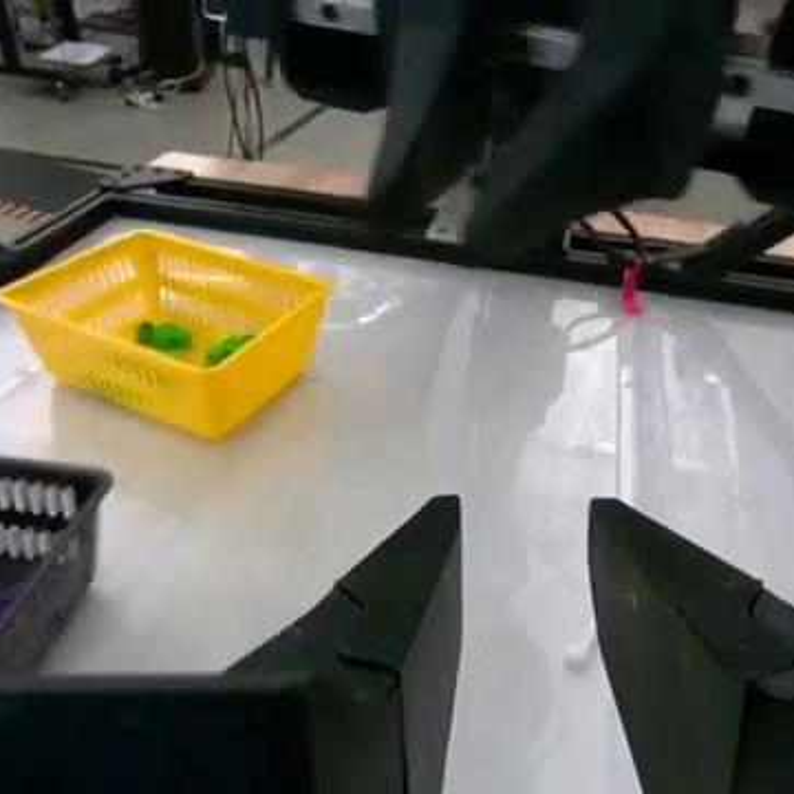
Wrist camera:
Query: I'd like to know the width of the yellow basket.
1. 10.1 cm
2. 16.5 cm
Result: 2
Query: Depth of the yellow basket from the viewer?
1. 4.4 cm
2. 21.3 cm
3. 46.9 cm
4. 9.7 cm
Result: 3
